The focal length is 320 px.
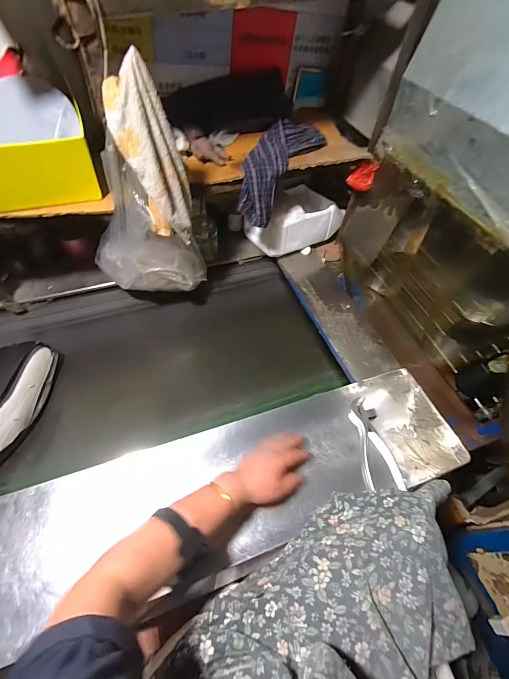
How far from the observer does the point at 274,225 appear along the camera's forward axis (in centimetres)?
85.4

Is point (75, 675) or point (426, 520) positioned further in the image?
point (426, 520)

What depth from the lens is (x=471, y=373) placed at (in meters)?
0.844

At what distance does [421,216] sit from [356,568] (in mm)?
700

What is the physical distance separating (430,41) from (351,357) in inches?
25.15

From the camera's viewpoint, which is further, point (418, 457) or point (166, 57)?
point (166, 57)

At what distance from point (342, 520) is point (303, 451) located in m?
0.126

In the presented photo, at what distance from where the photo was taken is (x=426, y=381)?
0.804 m

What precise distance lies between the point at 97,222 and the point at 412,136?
814 millimetres

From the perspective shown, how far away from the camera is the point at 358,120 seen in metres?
0.809

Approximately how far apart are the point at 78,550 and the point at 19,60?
0.867m

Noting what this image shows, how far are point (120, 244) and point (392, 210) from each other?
64.1 cm

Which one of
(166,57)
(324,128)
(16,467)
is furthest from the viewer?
(324,128)

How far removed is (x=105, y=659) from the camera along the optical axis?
24.3 centimetres

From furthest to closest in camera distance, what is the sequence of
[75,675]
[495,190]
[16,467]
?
[16,467] → [495,190] → [75,675]

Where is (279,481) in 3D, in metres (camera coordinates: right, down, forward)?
(0.041, 0.228, 0.509)

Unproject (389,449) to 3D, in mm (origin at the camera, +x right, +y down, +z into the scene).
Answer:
(264, 214, 620)

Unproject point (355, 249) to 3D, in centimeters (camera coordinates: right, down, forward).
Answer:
(32.1, -28.5, 100.3)

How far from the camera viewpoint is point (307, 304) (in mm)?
847

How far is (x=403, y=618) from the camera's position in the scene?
0.394 metres

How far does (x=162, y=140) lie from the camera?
0.518 metres

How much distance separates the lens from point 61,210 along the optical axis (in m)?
0.622

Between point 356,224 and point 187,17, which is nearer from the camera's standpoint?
point 187,17
